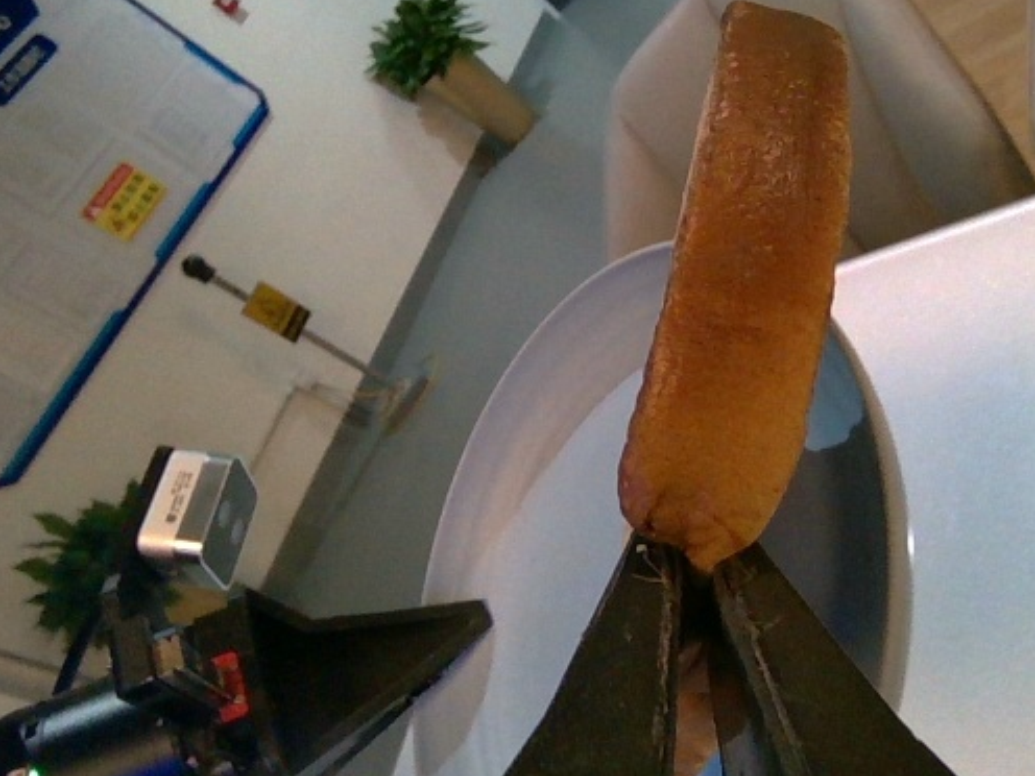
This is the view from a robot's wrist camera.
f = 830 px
Estimate the bread's real width, not how big it looks in the image. No need to be exact.
18 mm

Could you figure out which of the bread and the plate is farther away?
the plate

